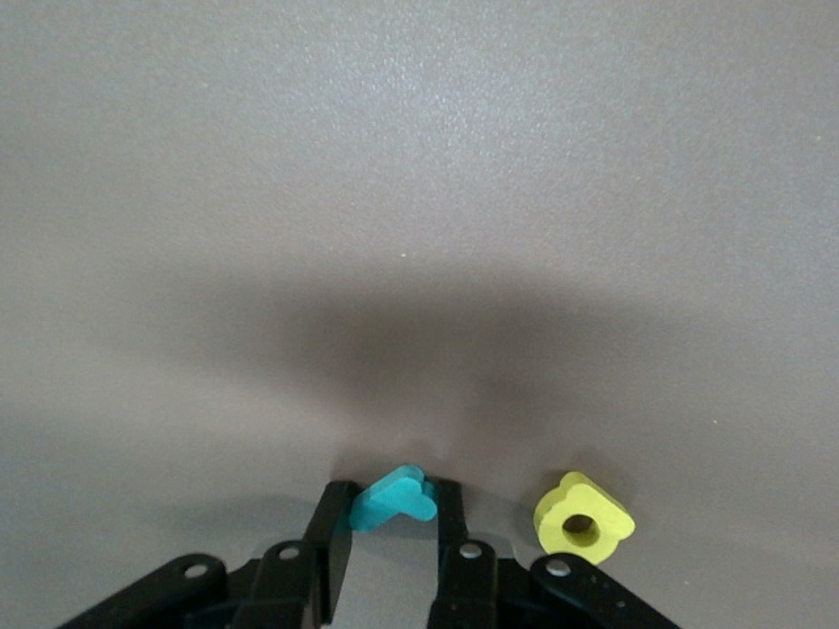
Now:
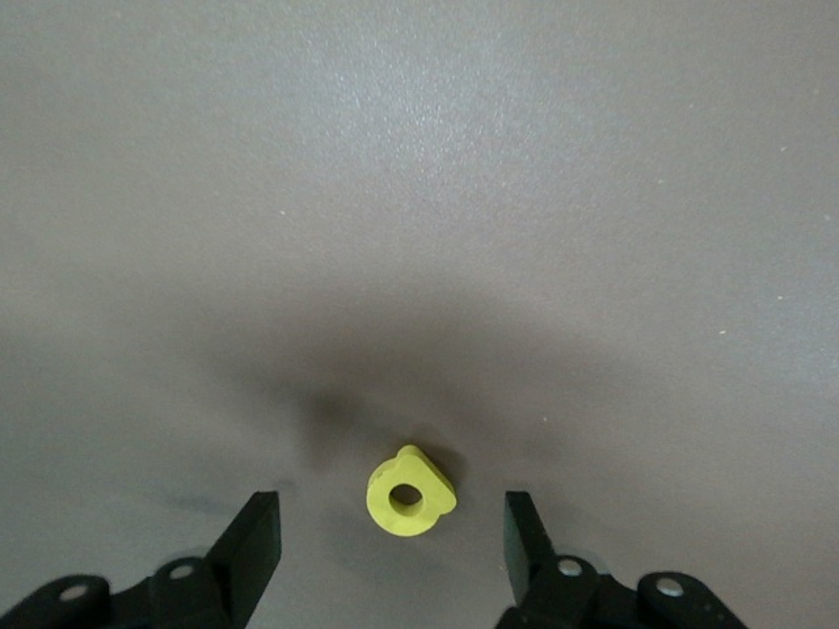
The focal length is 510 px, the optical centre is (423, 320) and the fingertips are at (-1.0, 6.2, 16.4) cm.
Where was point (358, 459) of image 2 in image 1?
[518, 494]
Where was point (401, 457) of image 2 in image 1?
[569, 487]
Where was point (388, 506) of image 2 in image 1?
[563, 540]
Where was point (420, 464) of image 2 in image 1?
[590, 491]
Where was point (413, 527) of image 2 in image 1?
[593, 558]
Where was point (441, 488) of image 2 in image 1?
[616, 512]
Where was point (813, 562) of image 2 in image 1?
out of view
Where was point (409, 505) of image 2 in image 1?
[584, 535]
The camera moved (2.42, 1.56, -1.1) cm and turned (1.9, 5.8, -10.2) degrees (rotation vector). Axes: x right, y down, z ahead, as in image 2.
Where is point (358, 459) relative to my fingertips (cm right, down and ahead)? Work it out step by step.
Match in image 1: (518, 494)
Lens distortion: small
With the camera's turn undone = (518, 494) rotated by (-1.9, -5.8, 10.2) degrees = (433, 521)
Parallax in x = 433 - 358 = 75 px
Pixels from centre = 433 - 423 = 10 px
Depth = (focal length * move right - pixels from centre * move ahead) / parallax = (510 * 2.42 - 10 * (-1.1)) / 75 = (1234.2 - (-11)) / 75 = 1245.2 / 75 = 16.6 cm
Right of the camera = (x - centre x) * depth / focal length = (358 - 423) * 16.6 / 510 = -2.1 cm
Down from the camera = (y - centre y) * depth / focal length = (459 - 320) * 16.6 / 510 = 4.5 cm
From the fingertips = (right, down, depth) - fingertips = (-2.1, 4.5, 16.6) - (-1.0, 6.2, 16.4) = (-1.1, -1.7, 0.2) cm
Between the fingers? maybe
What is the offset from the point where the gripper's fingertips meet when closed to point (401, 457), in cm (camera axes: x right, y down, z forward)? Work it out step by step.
Match in image 1: (569, 487)
Lens distortion: small
With the camera's turn undone = (569, 487) rotated by (-1.9, -5.8, 10.2) degrees = (483, 521)
Parallax in x = 483 - 401 = 82 px
Pixels from centre = 483 - 423 = 60 px
Depth = (focal length * move right - pixels from centre * move ahead) / parallax = (510 * 2.42 - 60 * (-1.1)) / 82 = (1234.2 - (-66)) / 82 = 1300.2 / 82 = 15.9 cm
Right of the camera = (x - centre x) * depth / focal length = (401 - 423) * 15.9 / 510 = -0.7 cm
Down from the camera = (y - centre y) * depth / focal length = (457 - 320) * 15.9 / 510 = 4.3 cm
From the fingertips = (right, down, depth) - fingertips = (-0.7, 4.3, 15.9) - (-1.0, 6.2, 16.4) = (0.3, -1.9, -0.5) cm
Between the fingers? no
